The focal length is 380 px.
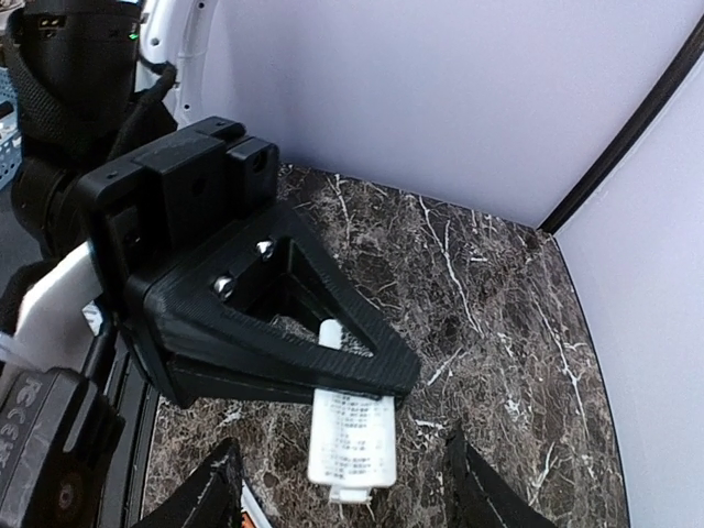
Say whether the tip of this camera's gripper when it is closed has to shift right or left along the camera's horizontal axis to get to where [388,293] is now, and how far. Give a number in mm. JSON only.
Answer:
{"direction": "right", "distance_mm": 66}

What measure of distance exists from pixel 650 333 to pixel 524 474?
0.352 metres

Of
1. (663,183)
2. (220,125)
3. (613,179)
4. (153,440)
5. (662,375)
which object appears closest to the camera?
(220,125)

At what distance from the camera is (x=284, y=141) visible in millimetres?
656

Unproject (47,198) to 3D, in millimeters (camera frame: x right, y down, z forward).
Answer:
(-126, -28, 126)

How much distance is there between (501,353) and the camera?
52.6 cm

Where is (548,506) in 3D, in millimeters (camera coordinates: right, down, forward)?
(285, 334, 393)

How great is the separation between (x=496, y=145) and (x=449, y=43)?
0.770 ft

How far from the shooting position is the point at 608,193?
0.655 meters

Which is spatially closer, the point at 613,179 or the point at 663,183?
the point at 663,183

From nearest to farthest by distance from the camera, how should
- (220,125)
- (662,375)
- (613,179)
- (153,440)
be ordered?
(220,125) → (153,440) → (662,375) → (613,179)

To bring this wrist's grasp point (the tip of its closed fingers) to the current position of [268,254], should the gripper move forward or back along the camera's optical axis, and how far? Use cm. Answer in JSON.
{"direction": "forward", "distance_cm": 2.8}

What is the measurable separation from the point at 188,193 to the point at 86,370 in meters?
0.061

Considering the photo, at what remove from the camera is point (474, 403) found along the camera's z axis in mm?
463

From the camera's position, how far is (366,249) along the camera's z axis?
568 mm

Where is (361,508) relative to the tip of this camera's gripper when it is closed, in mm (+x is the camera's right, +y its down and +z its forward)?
(20, 210, 253)

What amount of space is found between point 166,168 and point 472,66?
1.957ft

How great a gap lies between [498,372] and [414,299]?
16.8 centimetres

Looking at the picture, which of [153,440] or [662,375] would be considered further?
[662,375]

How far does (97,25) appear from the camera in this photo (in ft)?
0.343

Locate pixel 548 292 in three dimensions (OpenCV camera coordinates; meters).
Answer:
(0.396, 0.052, 0.649)

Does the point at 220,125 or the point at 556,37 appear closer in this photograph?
the point at 220,125

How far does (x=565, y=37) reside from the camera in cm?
47.3

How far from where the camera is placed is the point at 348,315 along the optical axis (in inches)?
4.66

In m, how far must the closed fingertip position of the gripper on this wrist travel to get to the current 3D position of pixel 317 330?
0.052

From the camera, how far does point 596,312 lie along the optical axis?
0.641 m

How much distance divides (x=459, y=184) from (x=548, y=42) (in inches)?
13.41
